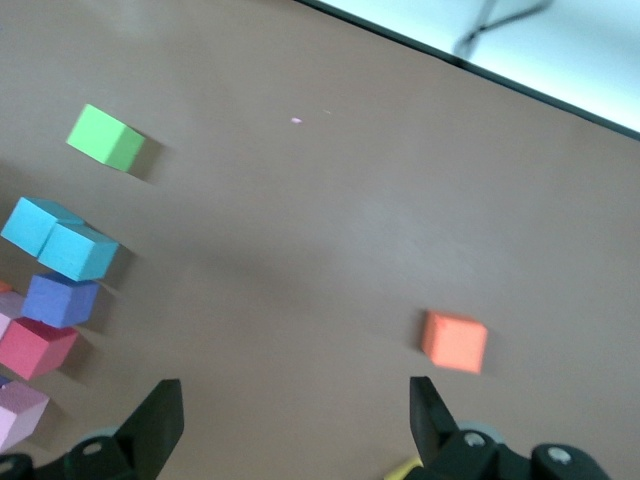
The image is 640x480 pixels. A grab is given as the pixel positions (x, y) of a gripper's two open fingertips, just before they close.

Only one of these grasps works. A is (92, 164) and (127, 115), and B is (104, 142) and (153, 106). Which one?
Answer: A

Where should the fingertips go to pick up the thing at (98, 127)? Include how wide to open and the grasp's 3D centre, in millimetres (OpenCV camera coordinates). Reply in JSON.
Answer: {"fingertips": [[95, 165], [124, 114]], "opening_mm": 83, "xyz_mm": [-302, -144, 545]}

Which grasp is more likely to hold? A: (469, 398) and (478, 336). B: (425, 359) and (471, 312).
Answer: B

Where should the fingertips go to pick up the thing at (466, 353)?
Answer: [[451, 368], [457, 309]]

